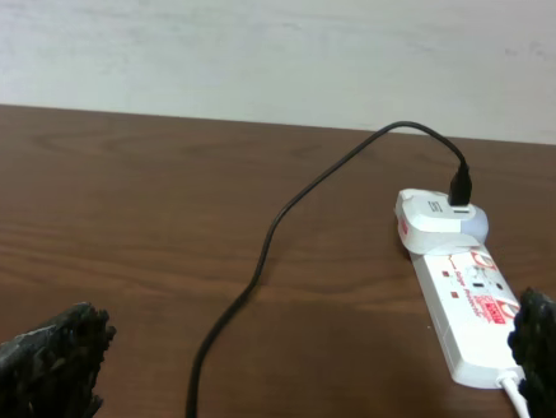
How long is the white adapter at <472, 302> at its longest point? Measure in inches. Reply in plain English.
The length of the white adapter at <472, 302> is about 6.2 in.
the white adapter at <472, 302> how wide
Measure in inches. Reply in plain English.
Width-wise, the white adapter at <472, 302> comes in at 2.4 in.
